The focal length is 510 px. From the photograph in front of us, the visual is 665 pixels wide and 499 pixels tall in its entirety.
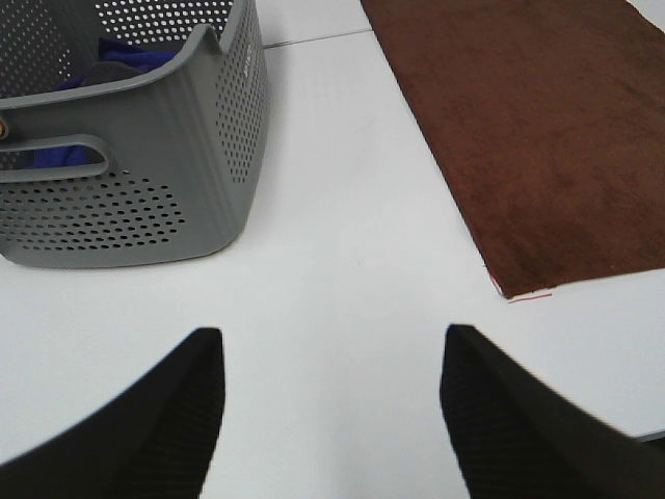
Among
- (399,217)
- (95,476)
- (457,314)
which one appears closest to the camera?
(95,476)

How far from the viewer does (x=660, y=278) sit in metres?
0.419

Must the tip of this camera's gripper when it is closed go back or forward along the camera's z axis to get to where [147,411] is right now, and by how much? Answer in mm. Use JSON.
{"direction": "back", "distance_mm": 40}

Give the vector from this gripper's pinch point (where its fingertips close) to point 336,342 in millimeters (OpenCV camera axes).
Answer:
(4, 60, 285)

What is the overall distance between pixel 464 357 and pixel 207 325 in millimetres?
354

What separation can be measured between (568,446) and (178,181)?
0.360 m

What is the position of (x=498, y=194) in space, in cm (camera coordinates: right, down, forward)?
(16.0, -3.0, 49.1)

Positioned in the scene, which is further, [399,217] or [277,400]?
[399,217]

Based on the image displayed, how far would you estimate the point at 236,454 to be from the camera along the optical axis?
358 millimetres

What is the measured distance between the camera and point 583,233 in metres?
0.454

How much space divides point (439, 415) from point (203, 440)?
29.3cm

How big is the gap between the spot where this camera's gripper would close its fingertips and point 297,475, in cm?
26.3

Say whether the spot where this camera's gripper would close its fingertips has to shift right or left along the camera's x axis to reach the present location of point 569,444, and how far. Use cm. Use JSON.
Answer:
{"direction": "right", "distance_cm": 3.3}

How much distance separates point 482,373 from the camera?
3.71 inches

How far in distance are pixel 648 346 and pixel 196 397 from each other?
0.390 metres

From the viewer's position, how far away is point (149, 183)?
0.388 meters

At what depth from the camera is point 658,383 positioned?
36.4 centimetres

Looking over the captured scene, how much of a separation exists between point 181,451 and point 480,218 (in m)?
0.420

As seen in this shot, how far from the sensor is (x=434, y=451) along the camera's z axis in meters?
0.347

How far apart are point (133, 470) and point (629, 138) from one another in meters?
0.575

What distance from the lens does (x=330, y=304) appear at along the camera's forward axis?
430 mm

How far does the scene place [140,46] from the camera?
2.163ft

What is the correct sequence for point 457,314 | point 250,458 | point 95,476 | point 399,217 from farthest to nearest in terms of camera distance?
point 399,217 → point 457,314 → point 250,458 → point 95,476

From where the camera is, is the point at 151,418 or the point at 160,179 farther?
the point at 160,179

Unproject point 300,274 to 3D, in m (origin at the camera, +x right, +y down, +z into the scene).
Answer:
(-0.026, 0.043, 0.452)

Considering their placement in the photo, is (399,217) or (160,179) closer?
(160,179)

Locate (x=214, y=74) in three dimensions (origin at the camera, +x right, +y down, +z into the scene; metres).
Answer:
(-0.089, -0.116, 0.393)
